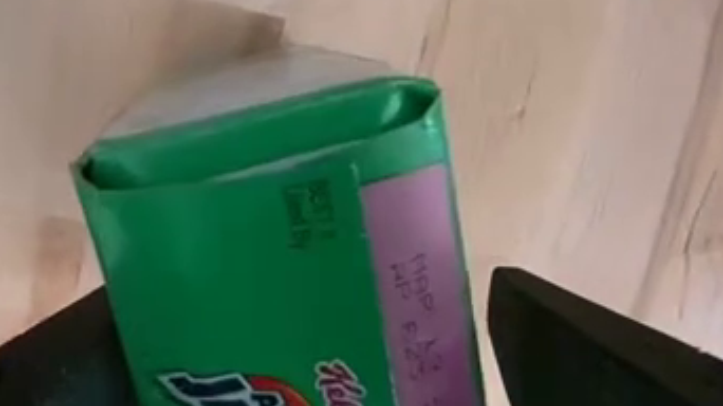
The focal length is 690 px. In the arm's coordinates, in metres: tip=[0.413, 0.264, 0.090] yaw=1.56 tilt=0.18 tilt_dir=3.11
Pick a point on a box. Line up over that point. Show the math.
Box: pixel (273, 324)
Where the gripper would land: (331, 296)
Gap right in the image ≈ -0.010 m
Gap up in the image ≈ 0.008 m, after correcting for the viewing angle (in raw pixels, the point is below the landing spot)
Image right, in the arm's axes = (cos(yaw), sin(yaw)) = (cos(1.56), sin(1.56)) = (0.011, 1.000)
Image up, in the arm's axes = (-sin(yaw), cos(yaw)) = (-1.000, 0.011)
Move = gap right · image right + gap up · image up = -0.010 · (0.011, 1.000) + 0.008 · (-1.000, 0.011) = (-0.008, -0.010) m
New position = tip + move = (0.413, 0.264) + (-0.008, -0.010) = (0.405, 0.254) m
Distance to move = √((-0.008)² + (-0.010)²) = 0.013 m
Lined up already (within 0.02 m)? 0.013 < 0.02, so yes
